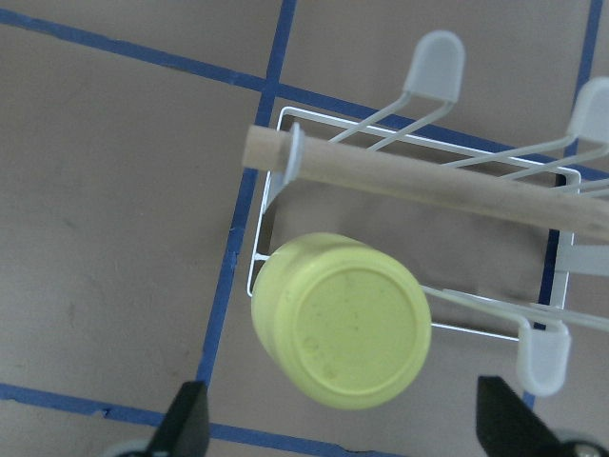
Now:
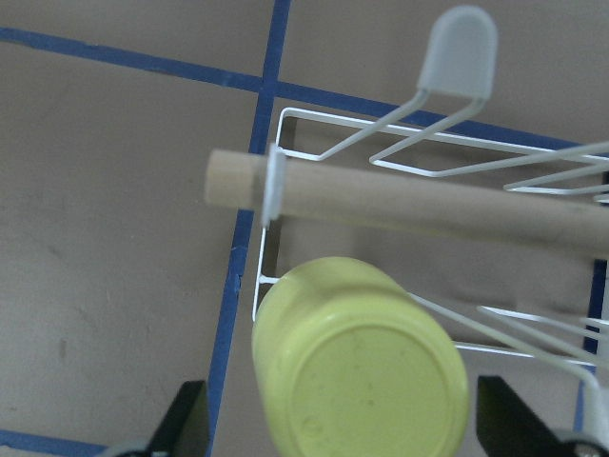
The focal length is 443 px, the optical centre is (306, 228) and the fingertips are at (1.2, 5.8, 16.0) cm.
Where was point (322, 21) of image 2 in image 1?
[319, 33]
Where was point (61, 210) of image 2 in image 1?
[77, 187]
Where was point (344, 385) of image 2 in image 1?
[337, 314]
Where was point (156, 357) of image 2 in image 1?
[157, 323]
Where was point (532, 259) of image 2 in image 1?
[492, 252]
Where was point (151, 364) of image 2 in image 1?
[152, 329]
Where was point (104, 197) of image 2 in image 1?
[117, 177]
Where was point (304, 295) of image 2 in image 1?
[305, 251]
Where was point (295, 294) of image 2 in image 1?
[296, 252]
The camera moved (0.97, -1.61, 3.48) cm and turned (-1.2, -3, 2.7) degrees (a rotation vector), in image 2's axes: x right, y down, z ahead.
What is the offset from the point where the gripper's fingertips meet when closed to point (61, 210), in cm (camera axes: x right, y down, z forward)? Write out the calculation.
In image 1: (77, 187)
Lens distortion: small
Without the rotation = (77, 187) rotated by (1.2, 3, -2.7) degrees = (103, 189)
Parallax in x = 103 − 61 = 42 px
Pixels from centre = 103 − 306 = -203 px
Depth = (focal length × move right − pixels from centre × move ahead) ÷ parallax = (443 × 0.97 − (-203) × 3.48) ÷ 42 = (429.71 − (-706.44)) ÷ 42 = 1136.15 ÷ 42 = 27.1 cm
Right of the camera = (x − centre x) × depth ÷ focal length = (61 − 306) × 27.1 ÷ 443 = -15.0 cm
Down from the camera = (y − centre y) × depth ÷ focal length = (210 − 228) × 27.1 ÷ 443 = -1.1 cm
From the fingertips = (right, down, depth) − fingertips = (-15.0, -1.1, 27.1) − (1.2, 5.8, 16.0) = (-16.2, -6.9, 11.1) cm
If I closed now, would that point be between the fingertips? no
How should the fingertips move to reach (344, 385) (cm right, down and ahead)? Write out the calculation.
In image 1: (337, 314)
Lens distortion: small
Without the rotation = (337, 314) rotated by (1.2, 3, -2.7) degrees = (364, 303)
Parallax in y = 303 − 385 = -82 px
Pixels from centre = 303 − 228 = 75 px
Depth = (focal length × move down − pixels from centre × move ahead) ÷ parallax = (443 × (-1.61) − 75 × 3.48) ÷ (-82) = (-713.23 − 261) ÷ (-82) = -974.23 ÷ (-82) = 11.9 cm
Right of the camera = (x − centre x) × depth ÷ focal length = (344 − 306) × 11.9 ÷ 443 = 1.0 cm
Down from the camera = (y − centre y) × depth ÷ focal length = (385 − 228) × 11.9 ÷ 443 = 4.2 cm
From the fingertips = (right, down, depth) − fingertips = (1.0, 4.2, 11.9) − (1.2, 5.8, 16.0) = (-0.2, -1.6, -4.1) cm
If I closed now, would that point be between the fingertips? no
